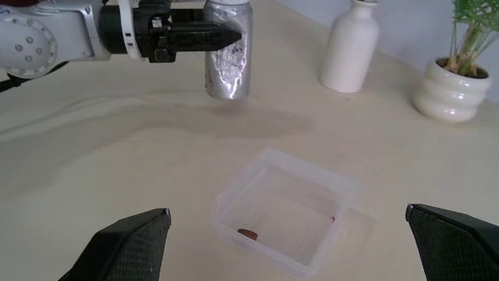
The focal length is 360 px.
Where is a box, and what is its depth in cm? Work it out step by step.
Location: (286, 209)
Edges: (236, 178), (337, 236)
Apparent span = √((337 − 236)² + (236 − 178)²) = 116 px
Physical span ≈ 11.8 cm
Distance = focal length × physical span / apparent span = 360 × 11.8 / 116 = 36.6 cm
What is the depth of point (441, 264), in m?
0.085
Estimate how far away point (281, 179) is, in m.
0.397
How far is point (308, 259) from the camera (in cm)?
31.6
